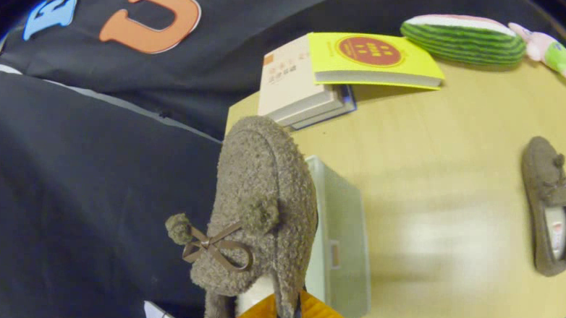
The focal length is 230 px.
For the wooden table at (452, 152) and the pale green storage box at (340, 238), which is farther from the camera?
the wooden table

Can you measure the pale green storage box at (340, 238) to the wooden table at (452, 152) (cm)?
28 cm

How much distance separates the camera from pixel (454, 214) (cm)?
30 cm

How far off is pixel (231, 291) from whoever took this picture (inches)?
4 in

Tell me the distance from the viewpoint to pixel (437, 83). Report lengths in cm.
38 cm

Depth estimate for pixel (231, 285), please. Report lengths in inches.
4 in

